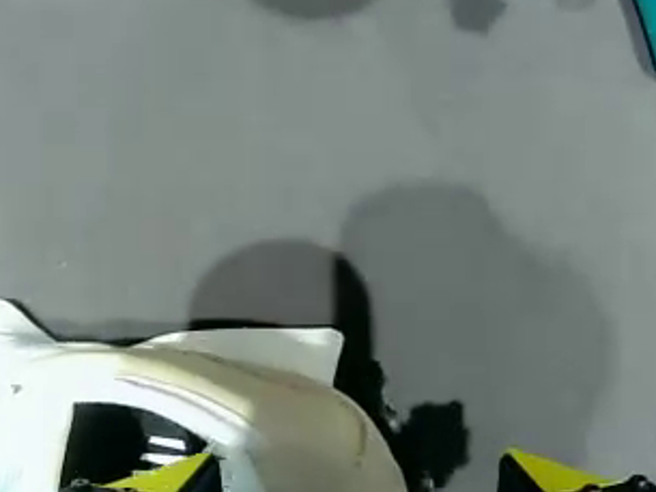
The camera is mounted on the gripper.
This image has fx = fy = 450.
the point at 454,200 to the point at 132,89 straight line (m) ... 0.153
the point at 543,183 / the point at 398,407 distance (m) ... 0.113
Euclidean distance the point at 20,89 to the point at 82,263 (m) ... 0.110
depth to the point at 398,407 (m) ... 0.168
measured depth of the point at 439,349 (m) ... 0.171
sensor-to-point at 454,200 distance (m) ... 0.180
distance from camera to the point at 20,89 (m) ... 0.193
